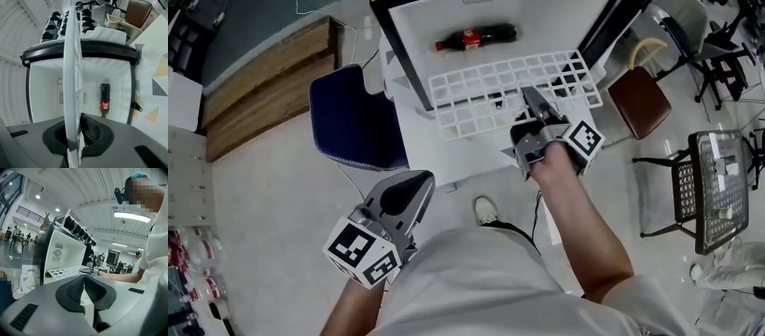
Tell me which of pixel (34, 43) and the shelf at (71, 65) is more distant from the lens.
Pixel (34, 43).
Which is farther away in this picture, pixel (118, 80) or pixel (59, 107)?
Pixel (59, 107).
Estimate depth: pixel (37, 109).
202 mm.
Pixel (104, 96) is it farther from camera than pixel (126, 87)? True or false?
True.
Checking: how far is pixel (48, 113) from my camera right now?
277 mm.
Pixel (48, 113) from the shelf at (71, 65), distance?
352 mm.
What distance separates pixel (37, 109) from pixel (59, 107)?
181 mm.
